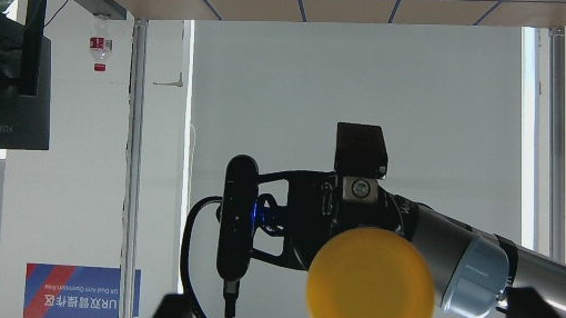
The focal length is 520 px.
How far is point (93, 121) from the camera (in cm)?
250.6
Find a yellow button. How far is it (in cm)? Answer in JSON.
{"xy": [369, 282], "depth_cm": 17.1}
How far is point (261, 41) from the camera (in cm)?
249.9
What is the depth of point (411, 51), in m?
2.428
